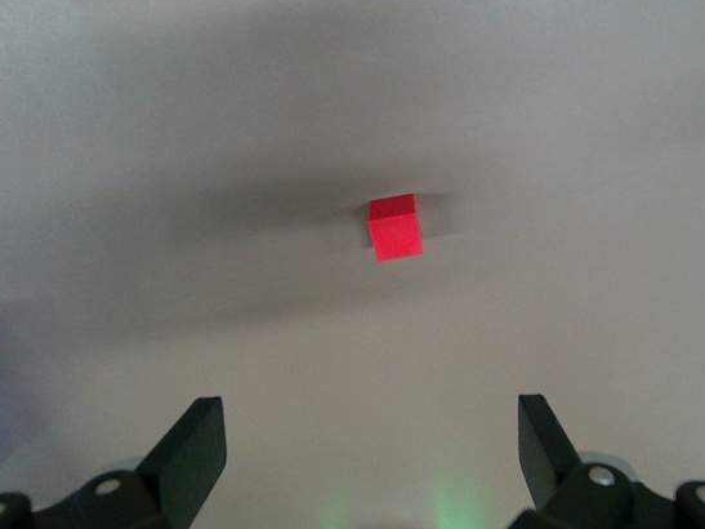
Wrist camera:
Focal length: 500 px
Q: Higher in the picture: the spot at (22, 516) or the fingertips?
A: The fingertips
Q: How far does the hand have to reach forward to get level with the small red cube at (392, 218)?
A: 8 inches
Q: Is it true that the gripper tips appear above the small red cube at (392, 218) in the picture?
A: No
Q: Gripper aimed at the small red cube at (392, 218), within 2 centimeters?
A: No
